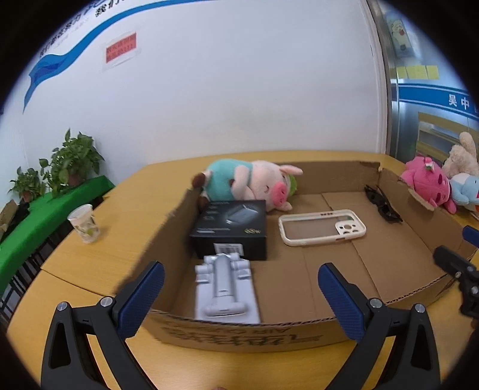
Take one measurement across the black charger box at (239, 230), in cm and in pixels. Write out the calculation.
Actual size ≈ 10.2 cm
Edge pixels: (192, 230), (265, 230)
Size in the image = 265 - 192 = 73 px
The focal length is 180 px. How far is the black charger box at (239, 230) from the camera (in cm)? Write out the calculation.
Distance from the camera = focal length · actual size / size in the image = 180 · 10.2 / 73 = 25.2 cm
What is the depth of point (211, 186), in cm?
32.2
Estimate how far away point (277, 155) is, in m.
0.764
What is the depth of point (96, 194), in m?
0.851
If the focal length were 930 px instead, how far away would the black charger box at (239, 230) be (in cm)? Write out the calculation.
Distance from the camera = focal length · actual size / size in the image = 930 · 10.2 / 73 = 129.9 cm
